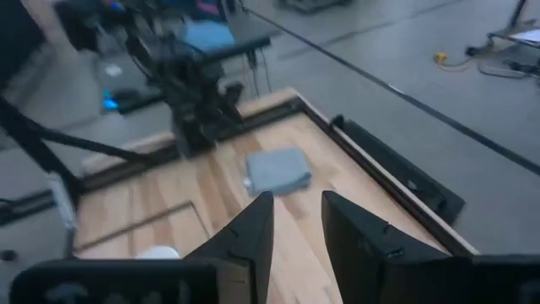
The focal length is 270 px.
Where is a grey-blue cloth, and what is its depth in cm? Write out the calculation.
Location: (278, 168)
Edges: (247, 177), (309, 168)
Apparent size = √((309 − 247)² + (177 − 168)²) = 63 px
True size ≈ 16.5 cm
Depth = focal length × true size ÷ apparent size = 270 × 16.5 ÷ 63 = 70.7 cm
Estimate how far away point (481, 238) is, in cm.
136.9
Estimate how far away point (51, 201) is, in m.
0.75
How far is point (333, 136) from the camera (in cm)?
80.8
